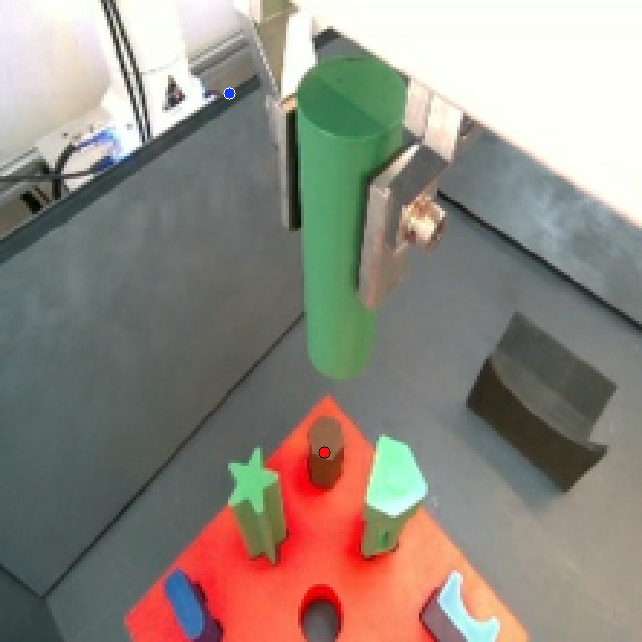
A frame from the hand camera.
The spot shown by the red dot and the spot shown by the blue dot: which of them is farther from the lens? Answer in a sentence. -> The spot shown by the blue dot, it's more distant.
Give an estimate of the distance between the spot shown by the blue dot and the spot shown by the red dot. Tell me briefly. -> About 13 inches, straight-line.
